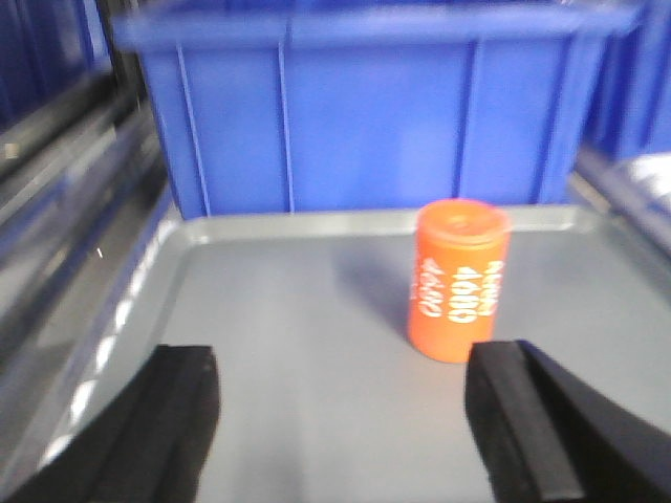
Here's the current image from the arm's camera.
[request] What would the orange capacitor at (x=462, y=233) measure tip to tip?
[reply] 9.0 centimetres.
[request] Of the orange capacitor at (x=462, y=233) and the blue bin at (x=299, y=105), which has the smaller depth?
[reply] The orange capacitor.
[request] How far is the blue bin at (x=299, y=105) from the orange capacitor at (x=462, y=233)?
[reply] 18.0 centimetres.
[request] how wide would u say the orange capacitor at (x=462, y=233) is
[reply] 4.5 centimetres.
